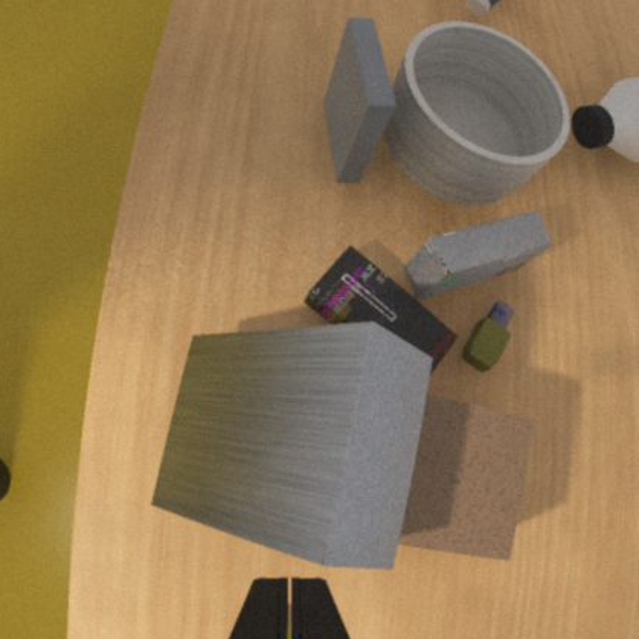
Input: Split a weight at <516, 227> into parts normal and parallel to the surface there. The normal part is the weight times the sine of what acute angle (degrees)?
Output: around 90 degrees
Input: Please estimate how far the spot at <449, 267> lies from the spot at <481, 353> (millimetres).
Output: around 55 millimetres
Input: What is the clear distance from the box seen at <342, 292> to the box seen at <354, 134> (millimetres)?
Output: around 47 millimetres
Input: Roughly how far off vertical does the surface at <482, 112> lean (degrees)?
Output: around 89 degrees
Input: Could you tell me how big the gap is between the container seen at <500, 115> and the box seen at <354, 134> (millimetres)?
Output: around 19 millimetres
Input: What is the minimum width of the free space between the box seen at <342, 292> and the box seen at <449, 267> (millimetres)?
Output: around 9 millimetres
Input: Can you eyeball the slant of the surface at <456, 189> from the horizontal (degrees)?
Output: around 85 degrees
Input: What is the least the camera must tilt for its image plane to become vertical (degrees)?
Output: around 71 degrees
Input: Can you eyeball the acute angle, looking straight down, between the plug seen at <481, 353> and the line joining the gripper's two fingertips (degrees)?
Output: around 57 degrees
